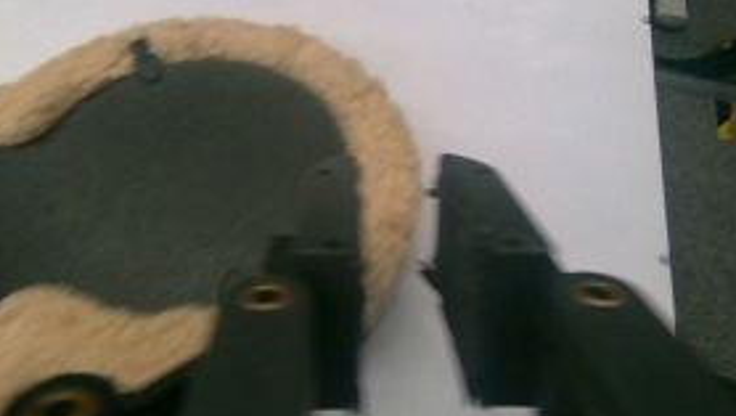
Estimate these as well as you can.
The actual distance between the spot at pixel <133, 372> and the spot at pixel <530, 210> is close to 5 inches.
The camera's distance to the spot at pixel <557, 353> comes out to 3 inches.
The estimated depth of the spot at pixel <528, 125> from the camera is 8 inches.
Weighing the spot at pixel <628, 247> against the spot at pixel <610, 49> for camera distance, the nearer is the spot at pixel <628, 247>.
